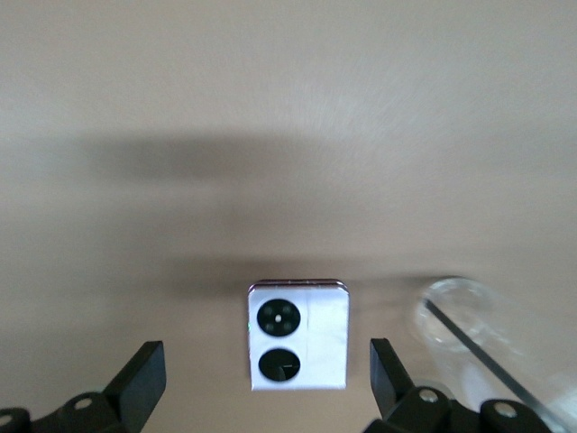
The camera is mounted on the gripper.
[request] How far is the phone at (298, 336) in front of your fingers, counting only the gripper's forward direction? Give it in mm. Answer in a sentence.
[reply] Depth-wise, along the approach, the phone at (298, 336) lies in front of the fingers by 89 millimeters.
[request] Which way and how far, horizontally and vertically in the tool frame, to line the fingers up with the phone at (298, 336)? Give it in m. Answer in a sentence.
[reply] The alignment correction needed for the phone at (298, 336) in gripper coordinates is 0.018 meters to the right and 0.038 meters down.
